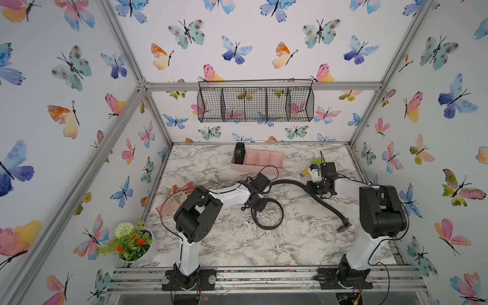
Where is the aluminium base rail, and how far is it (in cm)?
(290, 279), 76.6 cm
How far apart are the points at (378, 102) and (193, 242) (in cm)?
109.2
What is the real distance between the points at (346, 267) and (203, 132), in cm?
101.0
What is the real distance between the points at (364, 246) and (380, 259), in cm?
34.1
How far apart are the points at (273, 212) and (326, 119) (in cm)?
64.4
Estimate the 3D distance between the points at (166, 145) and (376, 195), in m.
1.153
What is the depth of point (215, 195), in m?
0.553
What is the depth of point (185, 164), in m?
1.134
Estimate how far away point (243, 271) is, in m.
0.782
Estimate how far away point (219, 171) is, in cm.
109.6
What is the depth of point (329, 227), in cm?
89.3
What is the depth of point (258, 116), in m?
1.118
